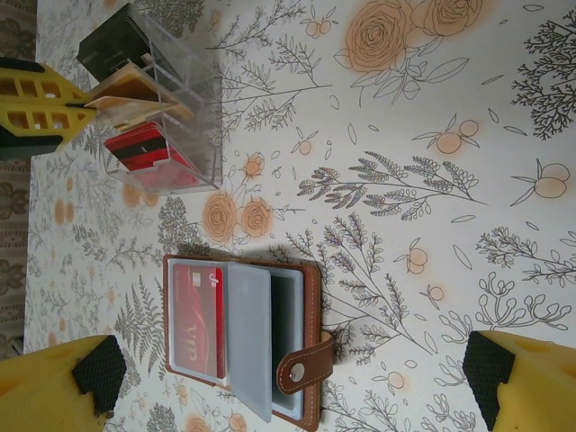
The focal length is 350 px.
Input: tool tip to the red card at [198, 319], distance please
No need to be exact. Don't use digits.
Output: Twenty-one centimetres.
